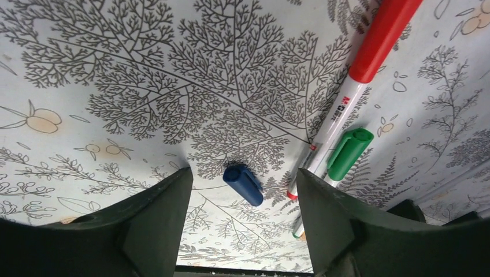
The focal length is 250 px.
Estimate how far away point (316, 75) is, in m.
0.114
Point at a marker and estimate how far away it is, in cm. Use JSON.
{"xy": [397, 11], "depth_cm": 8.7}
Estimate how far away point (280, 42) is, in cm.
9.9
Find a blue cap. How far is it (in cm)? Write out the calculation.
Location: (238, 177)
Edges: (238, 192), (253, 175)
Span in the image = sqrt((253 - 238)^2 + (192 - 175)^2) = 23 px
True span: about 1.5 cm
Depth = focal length * true span / span in the image = 250 * 1.5 / 23 = 16.3 cm
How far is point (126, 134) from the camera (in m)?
0.120
